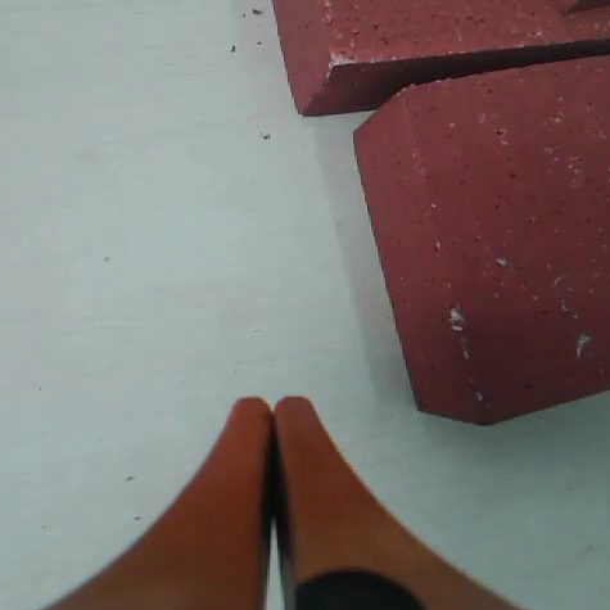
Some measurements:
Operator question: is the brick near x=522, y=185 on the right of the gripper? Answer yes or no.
yes
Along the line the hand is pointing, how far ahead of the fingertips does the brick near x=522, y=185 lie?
~12.0 centimeters
